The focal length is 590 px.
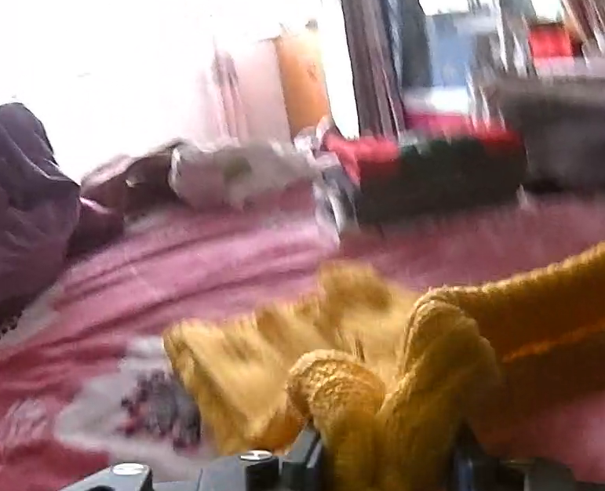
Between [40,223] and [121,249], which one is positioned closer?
[40,223]

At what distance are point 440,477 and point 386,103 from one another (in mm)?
2528

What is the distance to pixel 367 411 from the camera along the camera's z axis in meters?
0.134

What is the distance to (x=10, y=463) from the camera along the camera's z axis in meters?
0.356

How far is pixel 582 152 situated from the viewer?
0.659m

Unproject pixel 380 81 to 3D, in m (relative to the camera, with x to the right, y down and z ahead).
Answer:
(0.327, -0.729, 2.503)

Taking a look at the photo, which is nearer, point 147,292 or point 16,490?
point 16,490

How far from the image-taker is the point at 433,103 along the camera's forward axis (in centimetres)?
234.3

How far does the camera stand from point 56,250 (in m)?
0.772

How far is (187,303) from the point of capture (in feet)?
1.871

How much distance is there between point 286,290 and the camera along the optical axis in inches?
21.65

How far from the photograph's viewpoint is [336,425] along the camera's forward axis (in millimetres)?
129

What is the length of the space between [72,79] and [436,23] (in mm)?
2279

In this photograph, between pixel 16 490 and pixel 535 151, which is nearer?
pixel 16 490

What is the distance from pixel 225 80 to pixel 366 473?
3.789 meters

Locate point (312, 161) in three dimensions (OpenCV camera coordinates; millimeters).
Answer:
(16, -149, 1028)

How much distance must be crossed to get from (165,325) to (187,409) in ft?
0.499
